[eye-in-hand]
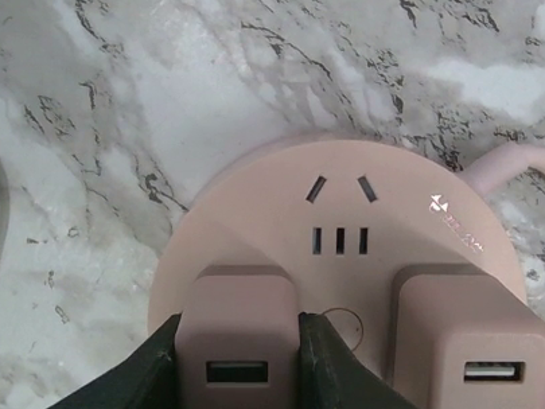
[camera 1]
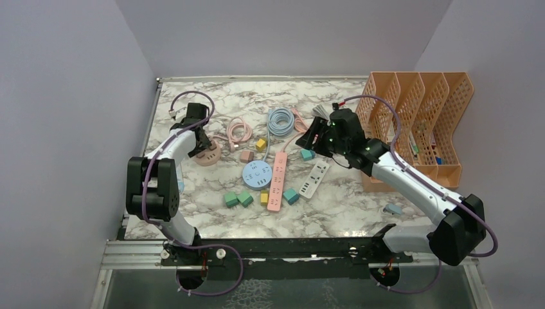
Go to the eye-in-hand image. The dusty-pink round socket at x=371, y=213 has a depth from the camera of 15.4 centimeters.
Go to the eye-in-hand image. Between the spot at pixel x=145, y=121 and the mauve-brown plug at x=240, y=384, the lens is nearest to the mauve-brown plug at x=240, y=384.
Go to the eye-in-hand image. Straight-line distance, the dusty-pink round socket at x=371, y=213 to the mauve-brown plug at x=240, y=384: 6.0 centimeters.
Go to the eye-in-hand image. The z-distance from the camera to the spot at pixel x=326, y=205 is 15.5 centimeters.
